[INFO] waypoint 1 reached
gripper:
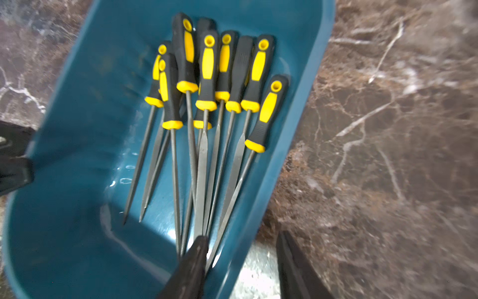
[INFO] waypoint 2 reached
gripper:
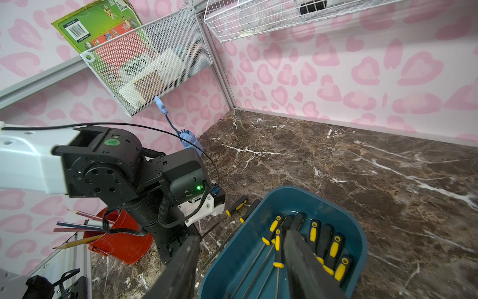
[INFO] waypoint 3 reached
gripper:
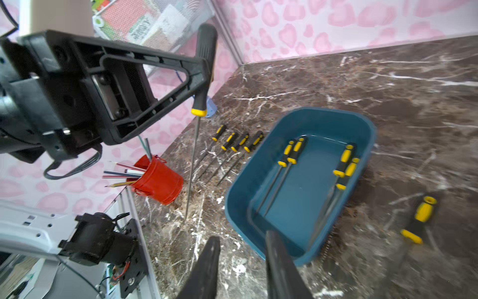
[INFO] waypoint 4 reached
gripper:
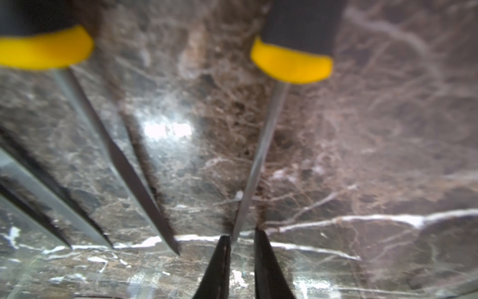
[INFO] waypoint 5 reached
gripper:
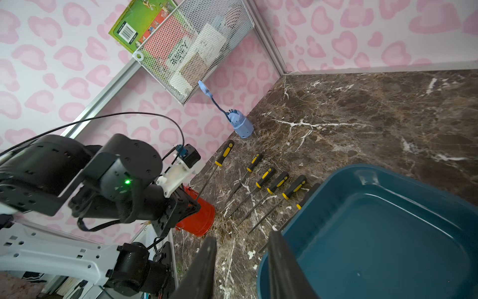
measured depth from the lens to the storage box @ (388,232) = 23.6 cm
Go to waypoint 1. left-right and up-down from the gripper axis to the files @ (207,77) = left by 3.0 cm and up by 7.6 cm
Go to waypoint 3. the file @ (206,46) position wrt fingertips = left by 3.0 cm, up by 9.6 cm and forward by 8.7 cm
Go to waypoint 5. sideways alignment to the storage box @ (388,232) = right by 20.8 cm
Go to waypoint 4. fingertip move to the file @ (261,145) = right by 0.4 cm, up by 6.2 cm and back by 0.7 cm
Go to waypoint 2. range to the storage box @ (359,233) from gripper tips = 22.2 cm
